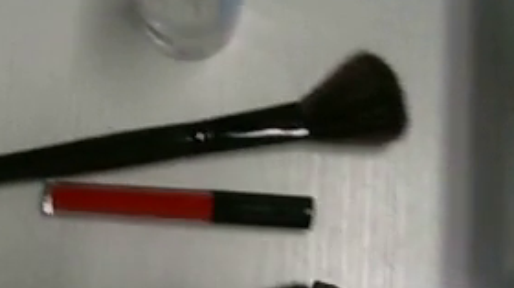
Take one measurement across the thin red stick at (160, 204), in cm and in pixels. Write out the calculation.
Physical span ~ 10.3 cm
Opposite edges: (43, 197), (312, 213)
Span in the image = sqrt((312 - 43)**2 + (213 - 197)**2) = 269 px
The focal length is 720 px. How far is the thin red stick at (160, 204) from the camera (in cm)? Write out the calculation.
Depth = focal length * physical span / span in the image = 720 * 10.3 / 269 = 27.6 cm
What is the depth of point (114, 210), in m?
0.28
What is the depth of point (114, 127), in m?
0.29
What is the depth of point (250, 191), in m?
0.28
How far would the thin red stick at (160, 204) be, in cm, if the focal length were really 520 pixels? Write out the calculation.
Depth = focal length * physical span / span in the image = 520 * 10.3 / 269 = 19.9 cm
